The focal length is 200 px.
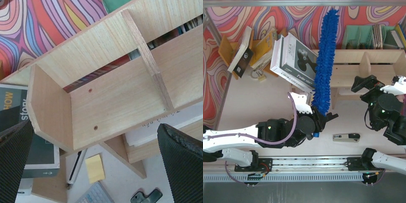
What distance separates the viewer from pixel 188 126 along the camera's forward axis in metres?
0.405

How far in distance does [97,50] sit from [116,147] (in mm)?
194

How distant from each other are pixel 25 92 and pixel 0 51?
1.419 ft

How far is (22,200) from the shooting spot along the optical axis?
66.8 centimetres

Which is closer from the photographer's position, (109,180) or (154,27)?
(154,27)

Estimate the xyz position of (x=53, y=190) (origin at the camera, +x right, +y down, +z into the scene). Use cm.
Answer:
(-13.7, 25.2, 55.5)

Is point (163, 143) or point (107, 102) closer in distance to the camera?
point (163, 143)

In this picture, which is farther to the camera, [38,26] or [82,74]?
[38,26]

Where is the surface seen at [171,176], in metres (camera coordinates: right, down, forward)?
(0.044, 0.047, 0.125)

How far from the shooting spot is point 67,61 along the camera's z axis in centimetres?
37.6

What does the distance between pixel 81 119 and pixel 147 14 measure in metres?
0.220

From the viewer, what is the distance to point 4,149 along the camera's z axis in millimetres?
103

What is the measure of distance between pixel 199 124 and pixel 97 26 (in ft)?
0.888

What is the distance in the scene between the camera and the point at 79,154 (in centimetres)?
64.5

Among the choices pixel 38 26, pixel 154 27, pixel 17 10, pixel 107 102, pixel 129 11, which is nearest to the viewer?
pixel 129 11

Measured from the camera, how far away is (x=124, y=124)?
0.335 m

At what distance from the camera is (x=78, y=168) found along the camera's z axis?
2.052 feet

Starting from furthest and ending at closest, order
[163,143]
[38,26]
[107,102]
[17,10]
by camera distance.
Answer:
[38,26] → [17,10] → [107,102] → [163,143]

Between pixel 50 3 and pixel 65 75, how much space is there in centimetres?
35.7

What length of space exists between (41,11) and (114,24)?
0.414m

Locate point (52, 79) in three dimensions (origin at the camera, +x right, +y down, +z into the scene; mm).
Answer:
(-100, -43, 400)

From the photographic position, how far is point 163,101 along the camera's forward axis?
0.284 m

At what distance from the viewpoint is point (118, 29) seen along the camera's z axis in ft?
1.120
